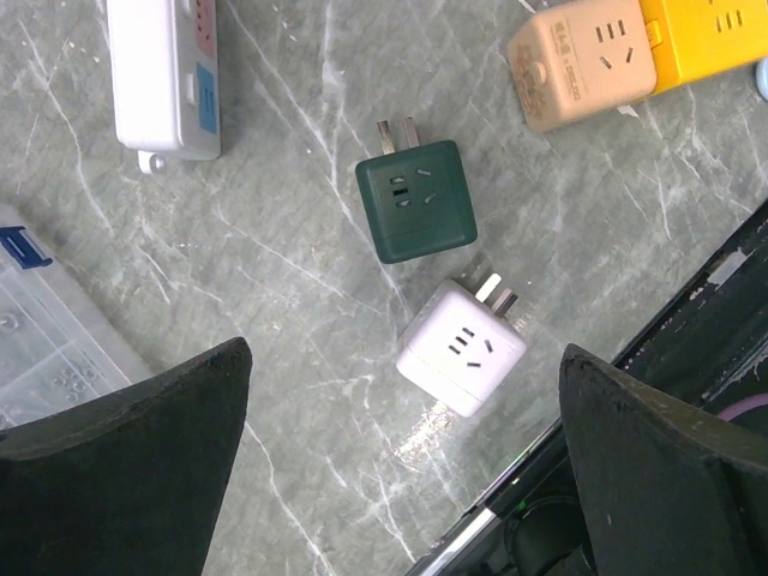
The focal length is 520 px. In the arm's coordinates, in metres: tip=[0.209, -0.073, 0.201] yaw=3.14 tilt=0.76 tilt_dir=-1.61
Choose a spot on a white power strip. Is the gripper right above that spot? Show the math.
White power strip: pixel (163, 51)
Spot straight below the gripper: (408, 278)
Offset right in the picture ≈ -0.114 m
Offset up in the picture ≈ 0.116 m
Picture right, in the arm's axes = (cos(yaw), sin(yaw)) = (cos(3.14), sin(3.14)) = (-1.000, 0.002)
Picture up, in the arm's axes = (-sin(yaw), cos(yaw)) = (-0.002, -1.000)
Move = offset right × picture right + offset up × picture up = -0.114 × (-1.000, 0.002) + 0.116 × (-0.002, -1.000) = (0.114, -0.116) m
Target = tip + move = (0.209, -0.073) + (0.114, -0.116) = (0.323, -0.189) m
Length of the move = √(0.114² + (-0.116)²) = 0.163 m
Lined up (within 0.02 m)? 0.163 ≥ 0.02, so no
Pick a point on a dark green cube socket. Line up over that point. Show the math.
Dark green cube socket: pixel (411, 180)
Spot straight below the gripper: (408, 278)
Offset right in the picture ≈ 0.001 m
Offset up in the picture ≈ 0.059 m
Picture right, in the arm's axes = (cos(yaw), sin(yaw)) = (cos(3.14), sin(3.14)) = (-1.000, 0.002)
Picture up, in the arm's axes = (-sin(yaw), cos(yaw)) = (-0.002, -1.000)
Move = offset right × picture right + offset up × picture up = 0.001 × (-1.000, 0.002) + 0.059 × (-0.002, -1.000) = (-0.001, -0.059) m
Target = tip + move = (0.209, -0.073) + (-0.001, -0.059) = (0.208, -0.132) m
Length of the move = √((-0.001)² + (-0.059)²) = 0.059 m
Lined up before the move (within 0.02 m)? 0.059 ≥ 0.02, so no
